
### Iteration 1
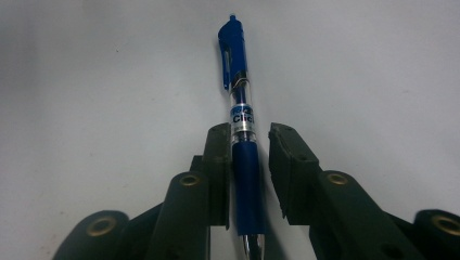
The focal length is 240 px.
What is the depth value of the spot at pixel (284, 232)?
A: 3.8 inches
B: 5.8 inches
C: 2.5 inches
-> A
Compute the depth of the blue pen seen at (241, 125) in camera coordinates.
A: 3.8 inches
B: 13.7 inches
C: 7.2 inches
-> A
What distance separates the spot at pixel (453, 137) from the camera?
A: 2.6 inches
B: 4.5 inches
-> B

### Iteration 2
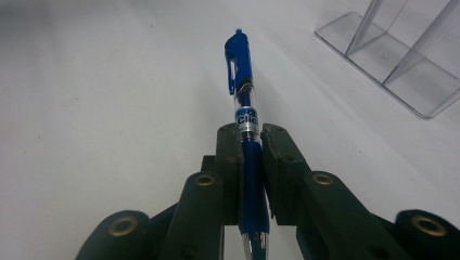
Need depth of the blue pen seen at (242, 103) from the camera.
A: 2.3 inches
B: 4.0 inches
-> B
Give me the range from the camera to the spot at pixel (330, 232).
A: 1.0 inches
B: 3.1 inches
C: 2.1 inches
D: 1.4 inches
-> C
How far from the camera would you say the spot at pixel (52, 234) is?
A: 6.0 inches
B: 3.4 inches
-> A

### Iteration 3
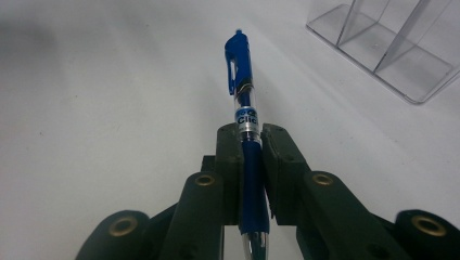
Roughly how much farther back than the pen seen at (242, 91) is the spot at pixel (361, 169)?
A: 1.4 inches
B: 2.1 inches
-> B
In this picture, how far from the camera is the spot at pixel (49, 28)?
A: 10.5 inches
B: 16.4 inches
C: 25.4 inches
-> A
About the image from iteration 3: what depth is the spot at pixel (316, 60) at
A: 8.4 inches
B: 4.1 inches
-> A
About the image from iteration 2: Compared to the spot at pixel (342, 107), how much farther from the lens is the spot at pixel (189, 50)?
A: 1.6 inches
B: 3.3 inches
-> A

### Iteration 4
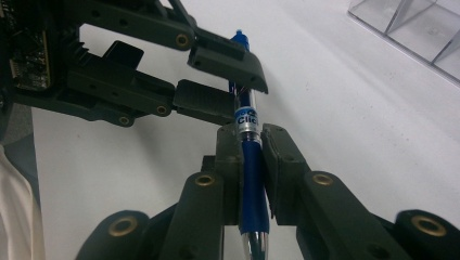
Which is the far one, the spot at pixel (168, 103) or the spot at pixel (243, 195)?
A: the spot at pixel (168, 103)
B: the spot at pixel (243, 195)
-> A
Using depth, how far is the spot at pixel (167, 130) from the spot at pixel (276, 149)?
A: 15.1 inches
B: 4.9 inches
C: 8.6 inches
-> B
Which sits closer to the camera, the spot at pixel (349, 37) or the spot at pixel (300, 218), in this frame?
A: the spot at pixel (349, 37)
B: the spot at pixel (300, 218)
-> B
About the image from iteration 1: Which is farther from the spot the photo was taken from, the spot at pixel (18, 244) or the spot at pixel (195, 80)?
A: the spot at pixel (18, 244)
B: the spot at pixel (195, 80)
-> B
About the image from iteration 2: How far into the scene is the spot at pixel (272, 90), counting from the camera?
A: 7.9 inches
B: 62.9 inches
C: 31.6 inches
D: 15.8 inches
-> A
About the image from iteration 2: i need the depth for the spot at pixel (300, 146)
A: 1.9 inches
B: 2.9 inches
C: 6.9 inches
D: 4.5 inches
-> C
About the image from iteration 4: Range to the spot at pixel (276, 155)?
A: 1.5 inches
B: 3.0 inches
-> B
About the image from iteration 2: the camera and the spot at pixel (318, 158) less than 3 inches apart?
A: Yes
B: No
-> B
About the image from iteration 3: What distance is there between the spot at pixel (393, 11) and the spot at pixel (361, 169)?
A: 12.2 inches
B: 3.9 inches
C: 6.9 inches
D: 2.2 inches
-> C
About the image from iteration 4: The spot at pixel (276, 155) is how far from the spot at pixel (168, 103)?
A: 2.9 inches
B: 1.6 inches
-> A
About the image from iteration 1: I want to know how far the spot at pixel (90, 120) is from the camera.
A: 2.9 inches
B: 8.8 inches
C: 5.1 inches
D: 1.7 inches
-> C
